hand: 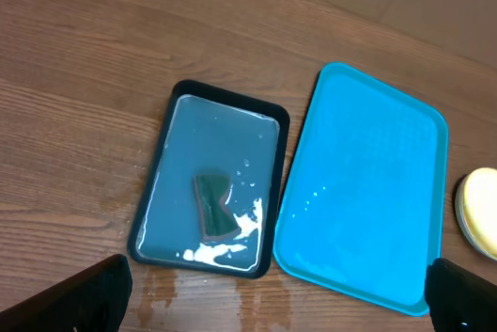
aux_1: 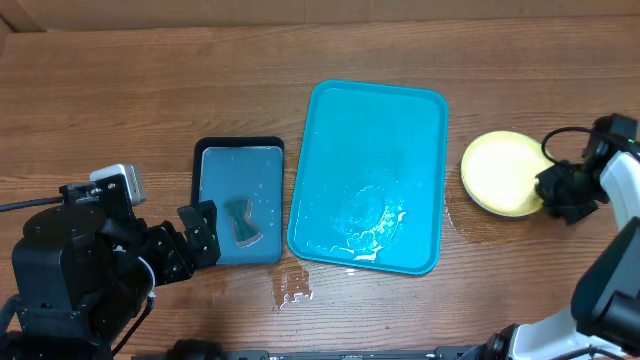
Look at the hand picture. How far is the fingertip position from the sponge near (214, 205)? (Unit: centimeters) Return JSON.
{"result_cm": 37}
